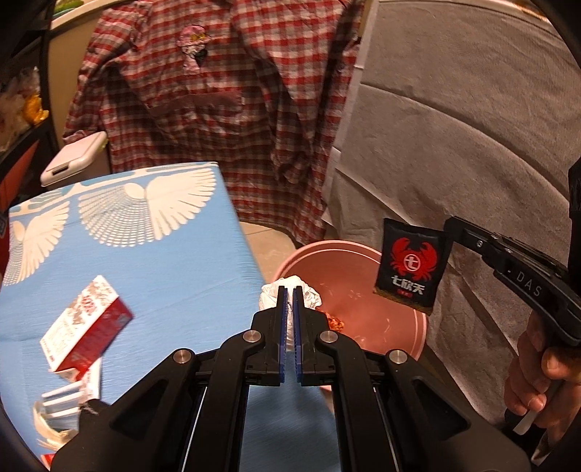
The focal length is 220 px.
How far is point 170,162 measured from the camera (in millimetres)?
638

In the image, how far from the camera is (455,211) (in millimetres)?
246

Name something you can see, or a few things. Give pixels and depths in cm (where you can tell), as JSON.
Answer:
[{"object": "crumpled white tissue", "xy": [291, 296]}, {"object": "red-and-white carton", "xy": [87, 323]}, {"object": "red crab", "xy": [410, 271], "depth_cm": 19.0}, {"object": "blue table cover", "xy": [163, 261], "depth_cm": 24.2}, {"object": "pink bin", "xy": [363, 250], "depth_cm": 37.9}]

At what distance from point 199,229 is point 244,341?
0.245m

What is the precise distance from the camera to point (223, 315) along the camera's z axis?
0.206m

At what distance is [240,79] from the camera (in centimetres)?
44.2

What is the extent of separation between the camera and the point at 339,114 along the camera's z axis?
412mm

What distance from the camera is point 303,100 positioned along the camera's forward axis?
0.383 m

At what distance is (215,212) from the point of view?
310 mm

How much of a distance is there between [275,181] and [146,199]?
0.396m

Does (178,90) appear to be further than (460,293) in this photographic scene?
Yes

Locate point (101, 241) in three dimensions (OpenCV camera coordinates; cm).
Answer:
(-27.7, 0.7, 24.1)

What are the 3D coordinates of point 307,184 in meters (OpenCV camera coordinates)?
(0.043, -0.137, 0.579)

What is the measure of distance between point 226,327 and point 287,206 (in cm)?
52.4

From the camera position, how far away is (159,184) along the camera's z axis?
334mm

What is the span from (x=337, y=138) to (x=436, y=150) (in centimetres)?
22.6

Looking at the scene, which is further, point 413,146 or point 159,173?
point 159,173

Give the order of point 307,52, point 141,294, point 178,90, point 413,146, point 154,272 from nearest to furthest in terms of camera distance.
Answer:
point 141,294 → point 154,272 → point 413,146 → point 307,52 → point 178,90
